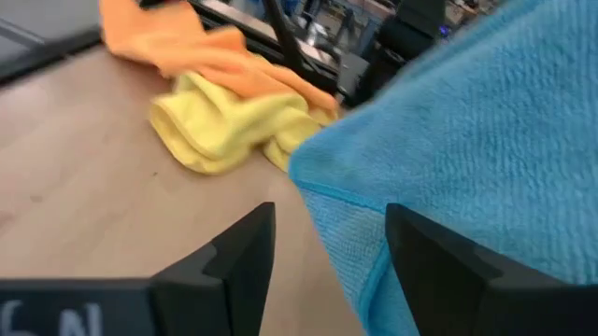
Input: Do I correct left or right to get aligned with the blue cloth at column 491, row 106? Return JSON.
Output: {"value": "right"}
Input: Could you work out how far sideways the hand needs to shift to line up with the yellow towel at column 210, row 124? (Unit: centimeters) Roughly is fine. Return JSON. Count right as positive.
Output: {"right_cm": -9}
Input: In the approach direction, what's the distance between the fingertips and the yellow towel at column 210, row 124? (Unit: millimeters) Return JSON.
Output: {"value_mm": 180}
